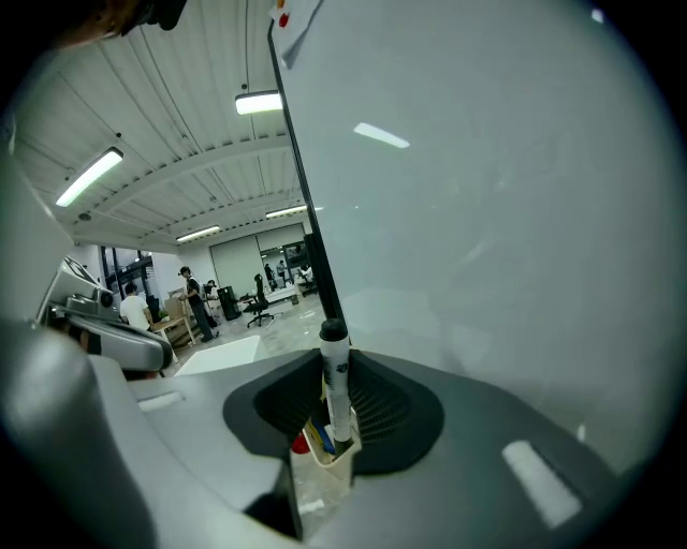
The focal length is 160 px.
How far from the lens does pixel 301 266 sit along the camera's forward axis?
14.689 ft

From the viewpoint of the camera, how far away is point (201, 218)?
2.846 metres

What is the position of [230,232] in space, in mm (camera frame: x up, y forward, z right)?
(1033, 3694, -2945)

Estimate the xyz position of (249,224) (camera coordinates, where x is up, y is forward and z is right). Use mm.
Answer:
(1241, 3858, -2459)

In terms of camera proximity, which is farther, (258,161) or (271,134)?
(258,161)

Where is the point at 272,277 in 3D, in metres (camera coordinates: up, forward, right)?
(-0.154, 4.137, -1.889)

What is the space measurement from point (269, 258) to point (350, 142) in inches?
174.81

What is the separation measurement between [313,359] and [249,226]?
466.2 centimetres

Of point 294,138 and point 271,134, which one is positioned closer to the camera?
point 294,138

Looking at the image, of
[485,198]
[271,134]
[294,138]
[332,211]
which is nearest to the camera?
[485,198]

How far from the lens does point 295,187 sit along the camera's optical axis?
335.6cm

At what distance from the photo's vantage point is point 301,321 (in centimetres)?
298.2

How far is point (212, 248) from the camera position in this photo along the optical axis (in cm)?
353.6

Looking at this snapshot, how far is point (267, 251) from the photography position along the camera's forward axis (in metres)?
4.053

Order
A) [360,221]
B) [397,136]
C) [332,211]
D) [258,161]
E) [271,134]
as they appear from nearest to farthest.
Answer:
[397,136] → [360,221] → [332,211] → [271,134] → [258,161]

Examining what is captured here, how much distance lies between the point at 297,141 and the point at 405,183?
19.3cm

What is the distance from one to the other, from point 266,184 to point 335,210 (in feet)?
11.575

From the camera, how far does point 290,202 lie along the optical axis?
141.80 inches

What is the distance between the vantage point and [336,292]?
217 millimetres

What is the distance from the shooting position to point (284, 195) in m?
3.399

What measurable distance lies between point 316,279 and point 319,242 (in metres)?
0.054

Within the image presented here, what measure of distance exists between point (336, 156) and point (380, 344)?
7.35 inches

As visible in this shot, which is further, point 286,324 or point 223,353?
point 286,324
